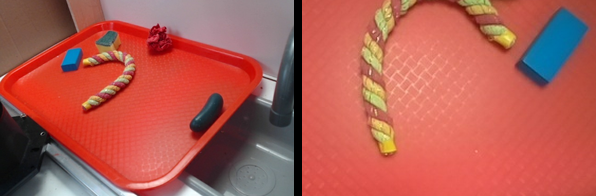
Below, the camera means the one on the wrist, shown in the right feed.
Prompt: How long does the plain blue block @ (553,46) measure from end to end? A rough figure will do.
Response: Roughly 65 mm

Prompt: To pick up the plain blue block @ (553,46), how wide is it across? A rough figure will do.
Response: Roughly 31 mm

